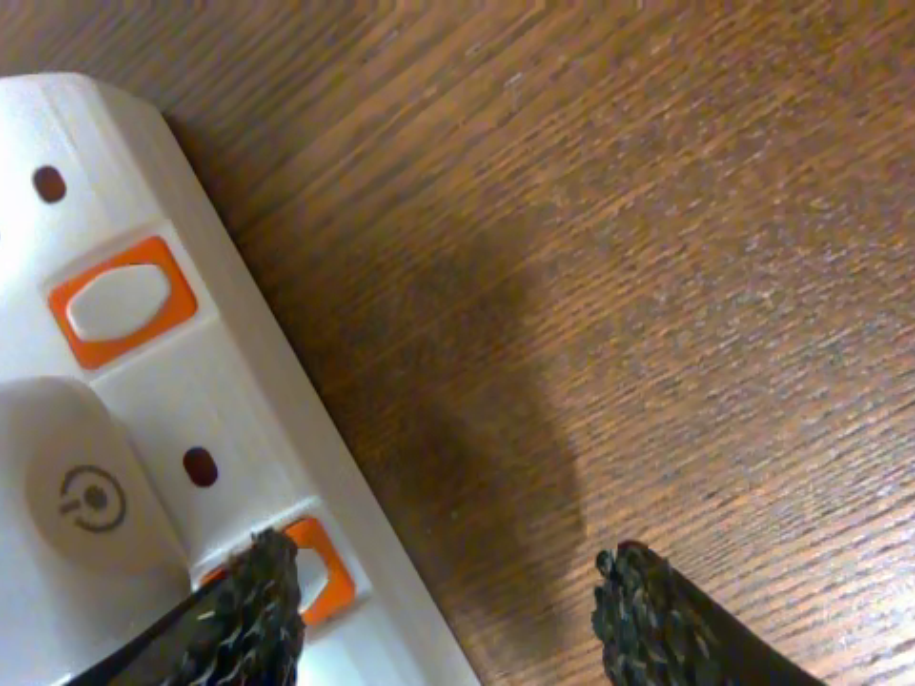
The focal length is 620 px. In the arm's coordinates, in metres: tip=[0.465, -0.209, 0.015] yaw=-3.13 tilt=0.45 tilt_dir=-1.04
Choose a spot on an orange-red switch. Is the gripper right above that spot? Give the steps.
Orange-red switch: at (326, 574)
Spot straight below the gripper: (485, 522)
Offset right in the image ≈ -0.021 m
Offset up in the image ≈ -0.003 m
Image right, in the arm's axes = (cos(yaw), sin(yaw)) = (cos(-3.13), sin(-3.13)) = (-1.000, -0.012)
Image up, in the arm's axes = (-sin(yaw), cos(yaw)) = (0.012, -1.000)
Move = offset right × image right + offset up × image up = -0.021 × (-1.000, -0.012) + (-0.003) × (0.012, -1.000) = (0.021, 0.003) m
Target = tip + move = (0.465, -0.209) + (0.021, 0.003) = (0.486, -0.206) m
Distance to move = √(0.021² + 0.003²) = 0.021 m
Lined up (within 0.02 m)? 0.021 ≥ 0.02, so no
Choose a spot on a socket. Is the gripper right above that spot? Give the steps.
Socket: at (239, 383)
Spot straight below the gripper: (485, 522)
Offset right in the image ≈ -0.038 m
Offset up in the image ≈ 0.027 m
Image right, in the arm's axes = (cos(yaw), sin(yaw)) = (cos(-3.13), sin(-3.13)) = (-1.000, -0.012)
Image up, in the arm's axes = (-sin(yaw), cos(yaw)) = (0.012, -1.000)
Move = offset right × image right + offset up × image up = -0.038 × (-1.000, -0.012) + 0.027 × (0.012, -1.000) = (0.038, -0.027) m
Target = tip + move = (0.465, -0.209) + (0.038, -0.027) = (0.503, -0.236) m
Distance to move = √(0.038² + (-0.027)²) = 0.047 m
Lined up (within 0.02 m)? 0.047 ≥ 0.02, so no
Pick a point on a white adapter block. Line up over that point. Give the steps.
White adapter block: at (18, 504)
Spot straight below the gripper: (485, 522)
Offset right in the image ≈ -0.046 m
Offset up in the image ≈ 0.016 m
Image right, in the arm's axes = (cos(yaw), sin(yaw)) = (cos(-3.13), sin(-3.13)) = (-1.000, -0.012)
Image up, in the arm's axes = (-sin(yaw), cos(yaw)) = (0.012, -1.000)
Move = offset right × image right + offset up × image up = -0.046 × (-1.000, -0.012) + 0.016 × (0.012, -1.000) = (0.046, -0.015) m
Target = tip + move = (0.465, -0.209) + (0.046, -0.015) = (0.511, -0.224) m
Distance to move = √(0.046² + (-0.015)²) = 0.048 m
Lined up before the move (within 0.02 m)? 0.048 ≥ 0.02, so no
